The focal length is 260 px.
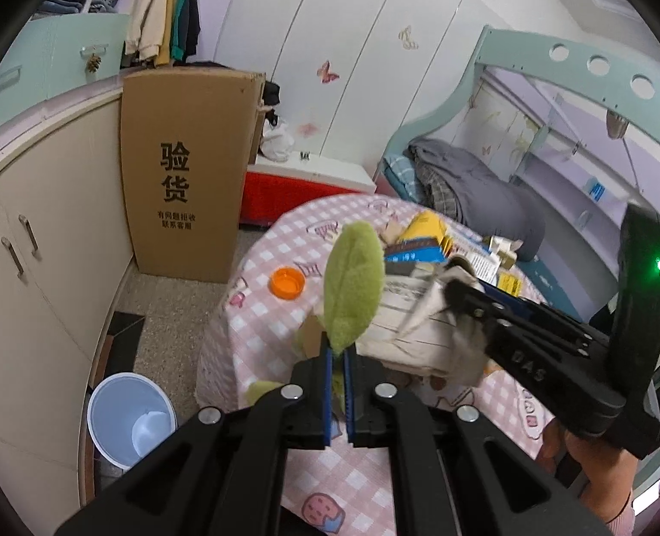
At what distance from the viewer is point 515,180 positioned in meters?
1.690

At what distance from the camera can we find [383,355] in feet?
0.544

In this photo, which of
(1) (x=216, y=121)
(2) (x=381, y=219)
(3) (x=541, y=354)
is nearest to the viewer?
(3) (x=541, y=354)

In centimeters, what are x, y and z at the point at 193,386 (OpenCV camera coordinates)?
(-45.7, 39.4, 73.6)

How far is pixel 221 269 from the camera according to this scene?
3.422 ft

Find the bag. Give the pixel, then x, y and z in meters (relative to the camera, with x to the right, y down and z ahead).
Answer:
(410, 329), at (0.055, 0.042, 0.172)

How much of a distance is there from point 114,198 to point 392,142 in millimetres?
1478

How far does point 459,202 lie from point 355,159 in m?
0.739

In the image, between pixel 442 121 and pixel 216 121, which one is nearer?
pixel 216 121

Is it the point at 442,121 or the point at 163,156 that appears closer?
the point at 163,156

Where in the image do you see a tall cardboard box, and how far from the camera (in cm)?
[182, 175], 72.6 cm

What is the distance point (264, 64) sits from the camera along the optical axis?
104.0 centimetres

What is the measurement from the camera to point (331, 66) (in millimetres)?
1106

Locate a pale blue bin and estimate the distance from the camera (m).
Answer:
(131,419), 0.518 m

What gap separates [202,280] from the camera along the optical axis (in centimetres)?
106.0

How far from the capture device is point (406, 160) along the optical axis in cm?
143.5

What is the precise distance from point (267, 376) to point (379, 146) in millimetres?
1595

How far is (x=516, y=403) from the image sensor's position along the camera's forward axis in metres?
0.212

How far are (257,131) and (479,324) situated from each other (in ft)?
3.908

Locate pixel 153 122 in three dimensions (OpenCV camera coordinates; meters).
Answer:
(-0.529, -0.437, 0.573)
